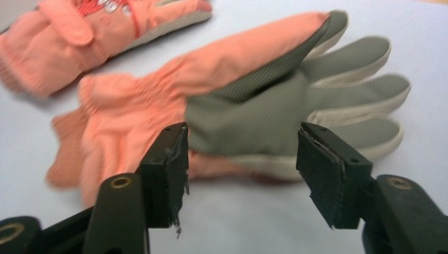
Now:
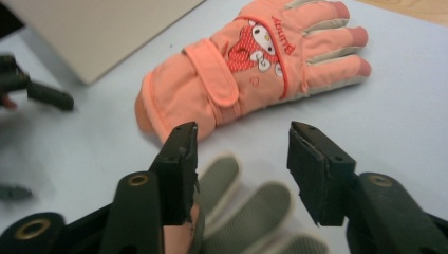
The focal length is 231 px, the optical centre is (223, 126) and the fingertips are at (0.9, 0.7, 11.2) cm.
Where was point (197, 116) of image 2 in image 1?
[56, 58]
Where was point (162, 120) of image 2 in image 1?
[18, 65]
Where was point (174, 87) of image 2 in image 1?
[28, 35]
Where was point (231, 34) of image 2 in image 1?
out of view
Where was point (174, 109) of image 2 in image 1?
[31, 54]
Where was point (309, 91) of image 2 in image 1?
[158, 27]
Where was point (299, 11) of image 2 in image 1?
out of view
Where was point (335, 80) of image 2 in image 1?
[179, 16]
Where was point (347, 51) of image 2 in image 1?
out of view
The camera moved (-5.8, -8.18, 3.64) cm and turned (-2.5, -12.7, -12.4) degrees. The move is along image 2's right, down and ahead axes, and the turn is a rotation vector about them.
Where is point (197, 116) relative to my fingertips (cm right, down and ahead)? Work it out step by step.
In image 1: (56, 58)
Lens distortion: small
Without the rotation = (56, 58) rotated by (2.5, 12.7, 12.4) degrees = (139, 29)
Shift in y = 29 - 116 = -87 px
Pixels from centre = 29 - 126 = -97 px
Depth = (focal length * move down - pixels from centre * move ahead) / shift = (231 * (-8.18) - (-97) * 3.64) / (-87) = (-1889.58 - (-353.08)) / (-87) = -1536.5 / (-87) = 17.7 cm
Right of the camera = (x - centre x) * depth / focal length = (197 - 223) * 17.7 / 231 = -2.0 cm
Down from the camera = (y - centre y) * depth / focal length = (116 - 126) * 17.7 / 231 = -0.8 cm
From the fingertips = (right, down, depth) - fingertips = (-2.0, -0.8, 17.7) - (0.9, 0.7, 11.2) = (-2.9, -1.5, 6.5) cm
Would the fingertips close on that exact spot? no
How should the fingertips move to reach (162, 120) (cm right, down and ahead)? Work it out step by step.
In image 1: (18, 65)
Lens distortion: small
Without the rotation = (18, 65) rotated by (2.5, 12.7, 12.4) degrees = (109, 31)
Shift in y = 31 - 120 = -89 px
Pixels from centre = 31 - 126 = -95 px
Depth = (focal length * move down - pixels from centre * move ahead) / shift = (231 * (-8.18) - (-95) * 3.64) / (-89) = (-1889.58 - (-345.8)) / (-89) = -1543.78 / (-89) = 17.3 cm
Right of the camera = (x - centre x) * depth / focal length = (162 - 223) * 17.3 / 231 = -4.6 cm
Down from the camera = (y - centre y) * depth / focal length = (120 - 126) * 17.3 / 231 = -0.4 cm
From the fingertips = (right, down, depth) - fingertips = (-4.6, -0.4, 17.3) - (0.9, 0.7, 11.2) = (-5.5, -1.1, 6.1) cm
Would the fingertips close on that exact spot? no
